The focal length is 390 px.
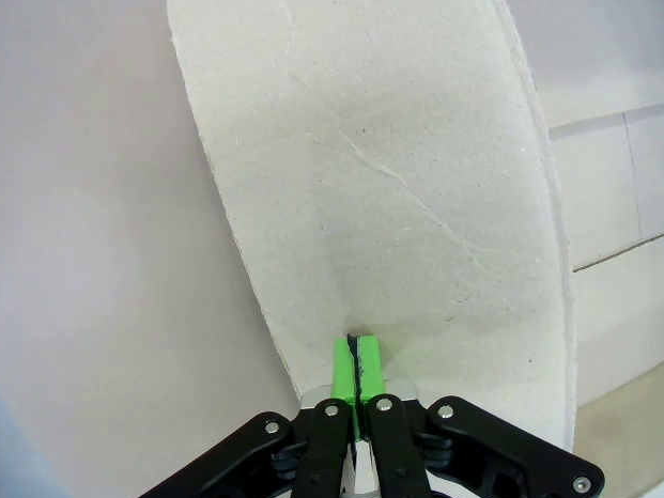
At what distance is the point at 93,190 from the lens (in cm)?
22.2

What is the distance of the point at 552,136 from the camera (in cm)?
20.4

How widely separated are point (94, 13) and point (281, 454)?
0.912 ft

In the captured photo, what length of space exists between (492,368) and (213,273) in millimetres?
169

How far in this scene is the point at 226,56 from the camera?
124 millimetres

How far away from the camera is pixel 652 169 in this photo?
205 millimetres

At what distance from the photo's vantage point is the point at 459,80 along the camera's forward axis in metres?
0.12

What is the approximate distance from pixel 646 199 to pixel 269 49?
0.26 m

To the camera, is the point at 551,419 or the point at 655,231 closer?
the point at 551,419

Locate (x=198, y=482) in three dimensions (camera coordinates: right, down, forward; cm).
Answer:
(-3.0, 5.3, 7.3)

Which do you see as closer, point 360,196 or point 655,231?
point 360,196

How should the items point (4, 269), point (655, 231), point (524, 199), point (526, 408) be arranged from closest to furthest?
1. point (524, 199)
2. point (526, 408)
3. point (655, 231)
4. point (4, 269)

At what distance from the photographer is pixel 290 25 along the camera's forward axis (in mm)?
118

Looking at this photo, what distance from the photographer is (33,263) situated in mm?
237

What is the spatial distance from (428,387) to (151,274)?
0.18m

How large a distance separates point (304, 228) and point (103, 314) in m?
0.19

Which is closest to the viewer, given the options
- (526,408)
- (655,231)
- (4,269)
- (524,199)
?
(524,199)

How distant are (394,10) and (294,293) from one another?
0.362ft

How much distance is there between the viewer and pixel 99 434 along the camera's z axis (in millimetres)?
275

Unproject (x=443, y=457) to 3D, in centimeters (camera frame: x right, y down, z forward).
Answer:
(3.0, 5.6, 9.1)

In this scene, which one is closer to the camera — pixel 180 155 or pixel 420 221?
pixel 420 221

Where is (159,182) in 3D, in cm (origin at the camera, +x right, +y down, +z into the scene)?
(-10.6, -4.1, 22.0)

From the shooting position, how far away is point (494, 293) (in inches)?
5.36
